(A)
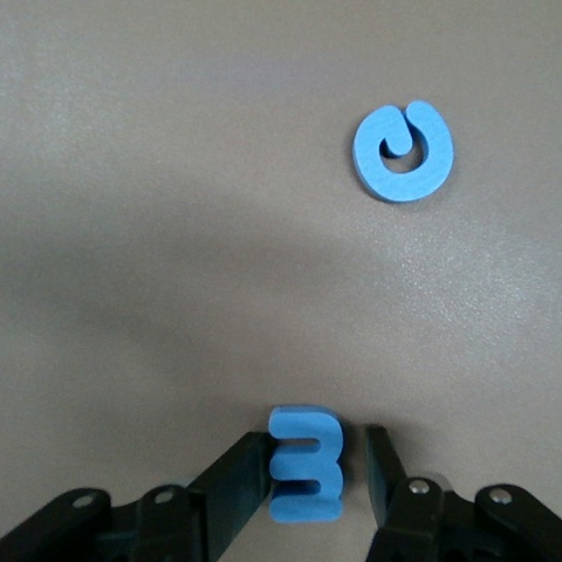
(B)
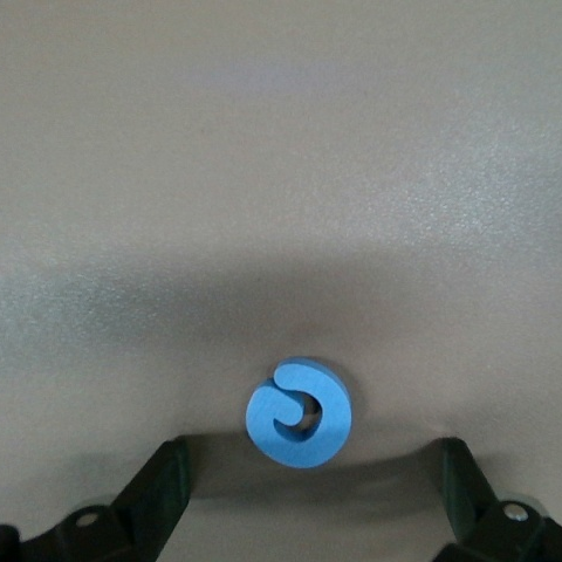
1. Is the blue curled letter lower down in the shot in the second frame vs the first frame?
yes
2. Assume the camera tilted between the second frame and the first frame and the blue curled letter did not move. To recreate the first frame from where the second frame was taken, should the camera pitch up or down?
down
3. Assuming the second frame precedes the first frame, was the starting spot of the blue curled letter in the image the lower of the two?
yes
